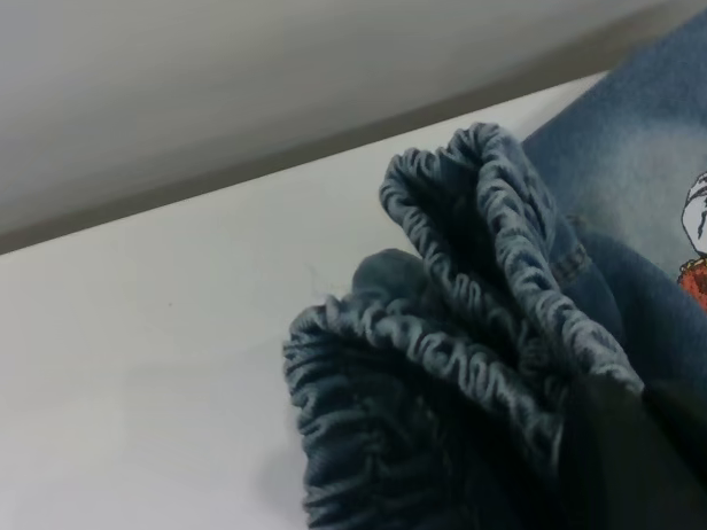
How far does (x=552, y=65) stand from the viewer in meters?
0.476

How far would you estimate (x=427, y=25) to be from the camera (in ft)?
1.352

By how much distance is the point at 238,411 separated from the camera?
0.336 metres

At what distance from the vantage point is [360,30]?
1.308ft

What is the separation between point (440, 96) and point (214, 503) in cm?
29.0

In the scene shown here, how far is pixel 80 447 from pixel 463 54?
0.311 m

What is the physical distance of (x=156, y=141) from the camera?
42.4 centimetres

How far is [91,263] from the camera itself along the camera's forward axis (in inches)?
14.53

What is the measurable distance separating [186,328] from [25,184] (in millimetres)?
151

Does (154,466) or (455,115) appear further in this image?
(455,115)

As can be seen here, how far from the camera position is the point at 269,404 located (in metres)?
0.337

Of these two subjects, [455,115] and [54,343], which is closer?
[54,343]

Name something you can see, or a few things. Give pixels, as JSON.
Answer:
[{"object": "ruffled waistband", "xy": [473, 297]}]

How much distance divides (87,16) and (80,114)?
0.065 metres

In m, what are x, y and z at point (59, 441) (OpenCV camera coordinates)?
(-0.137, 0.082, 0.332)

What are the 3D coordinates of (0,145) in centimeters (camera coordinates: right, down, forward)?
(-19.2, -6.5, 39.1)

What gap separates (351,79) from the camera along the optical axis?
0.429m
